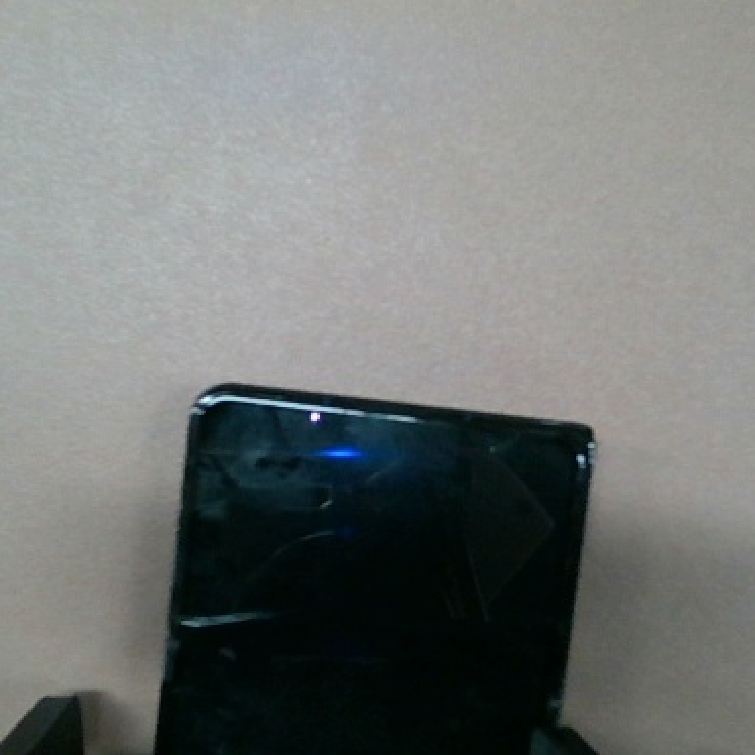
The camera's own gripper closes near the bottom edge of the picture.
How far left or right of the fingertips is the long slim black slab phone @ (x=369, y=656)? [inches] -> Right 0.4 inches
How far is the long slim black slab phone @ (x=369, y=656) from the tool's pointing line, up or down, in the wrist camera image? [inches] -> Up 1.0 inches
